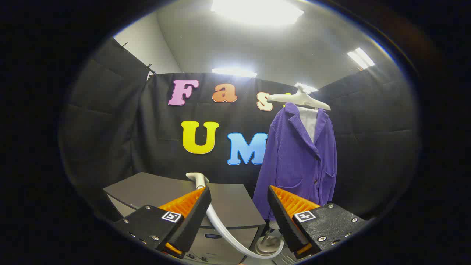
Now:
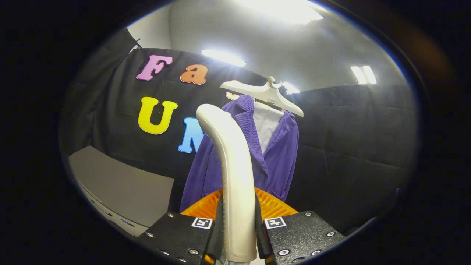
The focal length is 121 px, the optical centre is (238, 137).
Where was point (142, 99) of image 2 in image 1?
[182, 124]
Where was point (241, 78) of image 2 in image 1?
[265, 89]
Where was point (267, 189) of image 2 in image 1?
[322, 172]
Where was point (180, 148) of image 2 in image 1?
[229, 161]
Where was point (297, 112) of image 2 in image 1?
[325, 107]
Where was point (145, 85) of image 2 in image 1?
[180, 110]
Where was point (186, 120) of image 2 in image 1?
[229, 136]
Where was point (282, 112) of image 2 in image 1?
[316, 110]
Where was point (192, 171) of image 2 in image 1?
[266, 169]
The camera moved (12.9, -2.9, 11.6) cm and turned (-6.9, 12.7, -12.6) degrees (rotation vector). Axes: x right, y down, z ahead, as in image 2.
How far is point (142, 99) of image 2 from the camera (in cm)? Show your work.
In image 1: (182, 124)
Lens distortion: too large to triangulate
Depth by eye ≈ 65.9 cm
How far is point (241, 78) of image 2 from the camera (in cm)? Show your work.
In image 1: (265, 89)
Lens distortion: too large to triangulate
Depth by eye ≈ 101.8 cm
